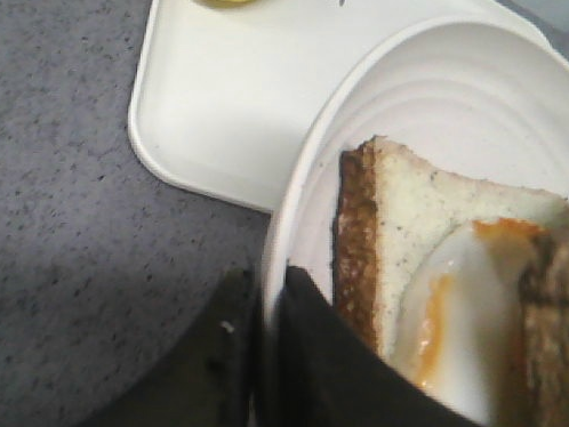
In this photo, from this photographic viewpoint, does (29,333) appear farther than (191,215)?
No

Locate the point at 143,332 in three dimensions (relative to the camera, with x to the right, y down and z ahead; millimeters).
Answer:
(-62, 52, 249)

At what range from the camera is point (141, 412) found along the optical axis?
0.07 m

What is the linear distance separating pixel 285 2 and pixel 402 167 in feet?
0.79

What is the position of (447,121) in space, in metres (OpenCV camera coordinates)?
(0.058, -0.033, 0.200)

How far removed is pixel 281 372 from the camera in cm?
10.5

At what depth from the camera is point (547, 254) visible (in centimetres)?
18.6

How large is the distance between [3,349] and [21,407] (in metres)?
0.02

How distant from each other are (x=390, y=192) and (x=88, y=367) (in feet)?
0.47

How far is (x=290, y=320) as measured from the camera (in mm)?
98

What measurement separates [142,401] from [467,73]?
161 millimetres

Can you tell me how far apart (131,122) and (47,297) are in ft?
0.29

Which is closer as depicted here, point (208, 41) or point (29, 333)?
point (29, 333)

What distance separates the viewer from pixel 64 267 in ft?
0.79

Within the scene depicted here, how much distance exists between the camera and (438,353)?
0.18 meters

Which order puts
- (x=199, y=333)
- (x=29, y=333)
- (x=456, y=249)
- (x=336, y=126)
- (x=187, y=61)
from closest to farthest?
(x=199, y=333)
(x=336, y=126)
(x=456, y=249)
(x=29, y=333)
(x=187, y=61)

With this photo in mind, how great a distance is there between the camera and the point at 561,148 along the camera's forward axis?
218 millimetres

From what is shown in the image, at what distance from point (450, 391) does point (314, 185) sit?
75mm

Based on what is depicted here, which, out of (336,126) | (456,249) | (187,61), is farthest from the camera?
(187,61)

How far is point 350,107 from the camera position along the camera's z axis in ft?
0.53

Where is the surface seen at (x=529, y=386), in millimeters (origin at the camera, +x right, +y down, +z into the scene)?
(75, 53, 180)

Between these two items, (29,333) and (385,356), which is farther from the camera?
(29,333)

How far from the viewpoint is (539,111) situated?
0.21 m
